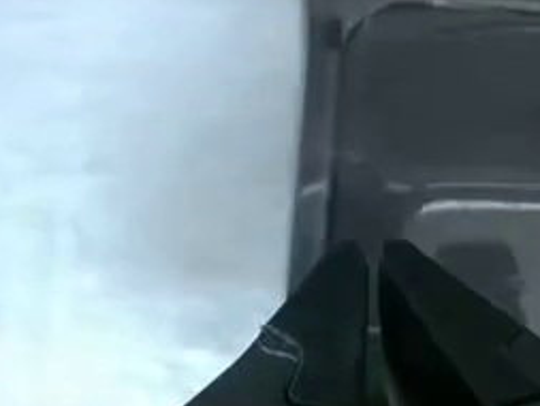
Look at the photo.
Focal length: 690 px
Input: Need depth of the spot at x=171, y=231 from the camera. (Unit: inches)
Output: The spot at x=171, y=231 sits about 8.9 inches away.
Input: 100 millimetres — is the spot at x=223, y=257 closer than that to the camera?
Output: no
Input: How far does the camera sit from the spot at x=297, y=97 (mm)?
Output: Looks like 223 millimetres.
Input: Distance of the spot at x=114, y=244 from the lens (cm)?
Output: Estimated at 22.8 centimetres.
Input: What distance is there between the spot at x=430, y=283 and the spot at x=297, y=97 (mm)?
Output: Looks like 142 millimetres.
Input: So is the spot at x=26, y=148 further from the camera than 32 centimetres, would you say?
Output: no
